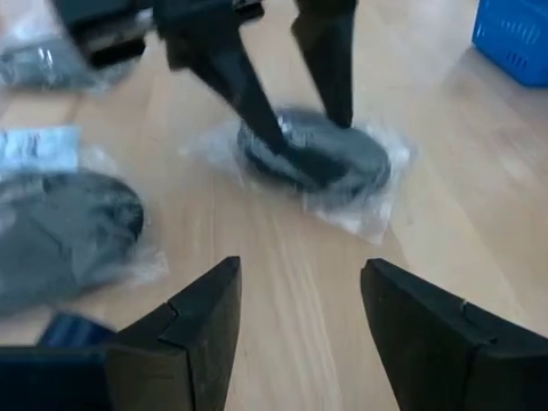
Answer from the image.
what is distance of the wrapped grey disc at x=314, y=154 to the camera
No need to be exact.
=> 22 cm
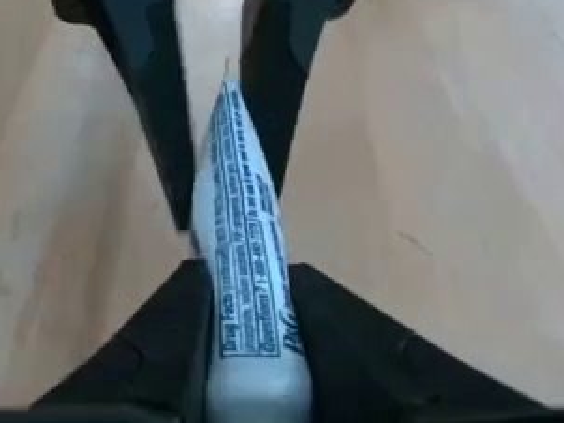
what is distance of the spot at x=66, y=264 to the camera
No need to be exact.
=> 17 cm
